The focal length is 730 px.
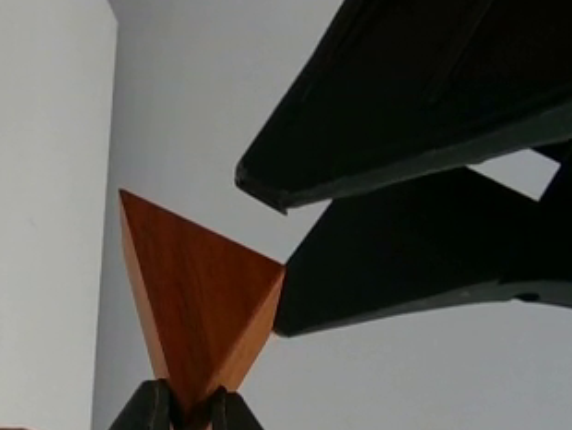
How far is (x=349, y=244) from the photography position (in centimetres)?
21.6

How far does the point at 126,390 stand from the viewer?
75.3cm

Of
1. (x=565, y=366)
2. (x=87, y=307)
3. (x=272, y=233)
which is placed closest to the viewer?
(x=87, y=307)

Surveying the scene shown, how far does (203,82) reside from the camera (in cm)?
93.4

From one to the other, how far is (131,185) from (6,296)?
1.198 ft

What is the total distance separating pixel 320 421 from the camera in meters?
0.75

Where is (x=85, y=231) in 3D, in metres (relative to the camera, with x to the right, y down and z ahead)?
(-0.202, 0.016, 0.721)

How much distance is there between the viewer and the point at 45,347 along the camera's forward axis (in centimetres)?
59.6

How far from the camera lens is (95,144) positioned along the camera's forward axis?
0.77 meters

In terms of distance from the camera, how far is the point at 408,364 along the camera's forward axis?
0.77 meters

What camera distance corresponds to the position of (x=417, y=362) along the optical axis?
77.3 centimetres

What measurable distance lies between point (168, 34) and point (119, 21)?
7.3 cm

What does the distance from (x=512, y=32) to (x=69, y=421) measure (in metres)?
0.59

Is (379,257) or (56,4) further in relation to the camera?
(56,4)

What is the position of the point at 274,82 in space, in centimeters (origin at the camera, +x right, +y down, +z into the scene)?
(-1.7, -16.1, 92.7)

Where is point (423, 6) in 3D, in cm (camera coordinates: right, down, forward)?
(2.6, -4.0, 15.2)

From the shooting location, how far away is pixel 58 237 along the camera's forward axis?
64.3 cm

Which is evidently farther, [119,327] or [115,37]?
[115,37]

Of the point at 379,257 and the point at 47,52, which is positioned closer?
the point at 379,257

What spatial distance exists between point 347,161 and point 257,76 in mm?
809

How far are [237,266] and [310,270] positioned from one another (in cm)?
6.5

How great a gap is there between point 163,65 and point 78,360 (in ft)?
1.41

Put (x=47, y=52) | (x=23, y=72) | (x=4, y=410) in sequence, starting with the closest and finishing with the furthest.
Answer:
(x=4, y=410)
(x=23, y=72)
(x=47, y=52)
